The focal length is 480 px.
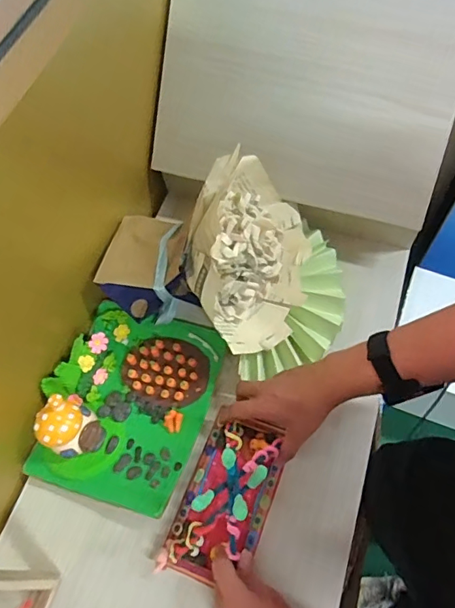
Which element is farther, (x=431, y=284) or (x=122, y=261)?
(x=431, y=284)

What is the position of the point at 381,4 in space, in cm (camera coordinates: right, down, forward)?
(19.1, -37.2, 56.0)

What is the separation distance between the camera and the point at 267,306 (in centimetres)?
63.9

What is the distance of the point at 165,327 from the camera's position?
691 mm

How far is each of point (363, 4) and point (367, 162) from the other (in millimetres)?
194

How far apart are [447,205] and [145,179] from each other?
0.733 m

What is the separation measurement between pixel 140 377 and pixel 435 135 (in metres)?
0.499

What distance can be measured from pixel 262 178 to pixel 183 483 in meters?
0.407

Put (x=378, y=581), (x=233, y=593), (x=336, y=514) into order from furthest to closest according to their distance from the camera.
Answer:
(x=378, y=581) → (x=336, y=514) → (x=233, y=593)

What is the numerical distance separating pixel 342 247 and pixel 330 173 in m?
0.130

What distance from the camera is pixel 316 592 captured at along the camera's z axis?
1.845 feet

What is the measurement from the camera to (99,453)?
2.048 feet

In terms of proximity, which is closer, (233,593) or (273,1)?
(233,593)

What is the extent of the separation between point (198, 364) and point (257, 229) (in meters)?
0.203

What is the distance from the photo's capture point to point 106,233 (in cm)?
69.8

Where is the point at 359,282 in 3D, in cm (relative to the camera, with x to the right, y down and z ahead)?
(20.3, -3.4, 73.0)

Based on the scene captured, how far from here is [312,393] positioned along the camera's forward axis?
539 millimetres

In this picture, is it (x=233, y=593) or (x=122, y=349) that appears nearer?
(x=233, y=593)

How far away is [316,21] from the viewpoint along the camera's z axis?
0.588 meters

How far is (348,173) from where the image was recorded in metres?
0.639

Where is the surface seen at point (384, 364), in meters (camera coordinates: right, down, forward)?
(0.158, 0.060, 0.484)

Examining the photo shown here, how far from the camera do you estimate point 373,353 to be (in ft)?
1.614

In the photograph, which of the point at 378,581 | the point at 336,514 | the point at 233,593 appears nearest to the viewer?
the point at 233,593
